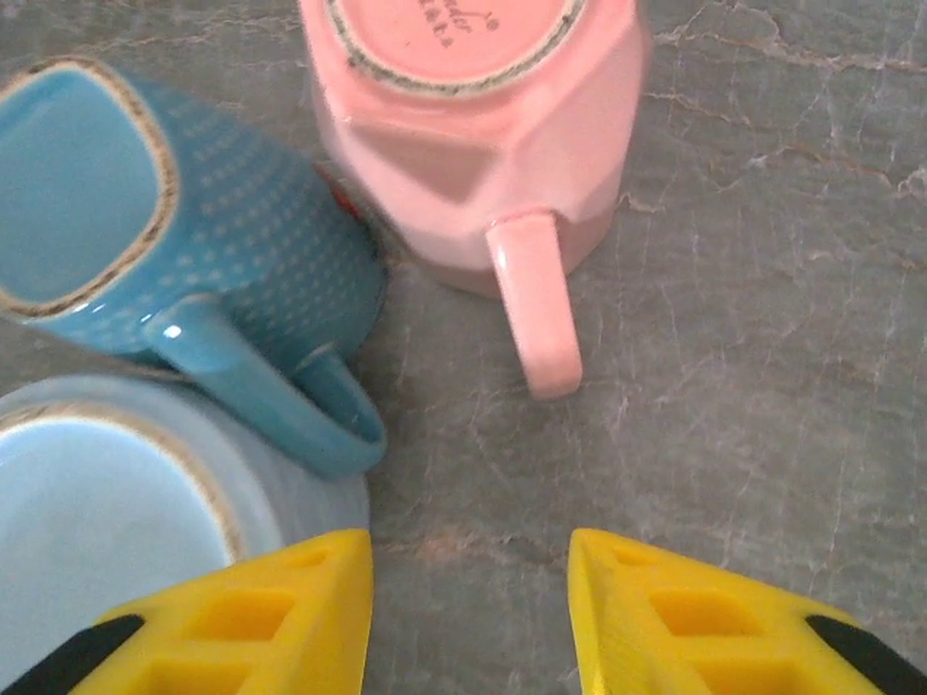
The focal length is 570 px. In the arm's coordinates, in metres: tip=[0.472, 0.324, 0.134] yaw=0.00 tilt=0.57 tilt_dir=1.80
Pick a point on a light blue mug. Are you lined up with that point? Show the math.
Light blue mug: pixel (171, 238)
Spot straight below the gripper: (514, 471)
Error right in the picture ≈ -0.061 m
Error up in the picture ≈ 0.058 m
Picture right, in the arm's axes = (cos(yaw), sin(yaw)) = (cos(0.00), sin(0.00)) = (1.000, 0.000)
Picture up, in the arm's axes = (-sin(yaw), cos(yaw)) = (0.000, 1.000)
Move = error right · picture right + error up · picture up = -0.061 · (1.000, 0.000) + 0.058 · (0.000, 1.000) = (-0.061, 0.058) m
Goal = tip + move = (0.472, 0.324) + (-0.061, 0.058) = (0.411, 0.382) m
Length of the move = √((-0.061)² + 0.058²) = 0.084 m
Lined up (within 0.02 m)? 0.084 ≥ 0.02, so no
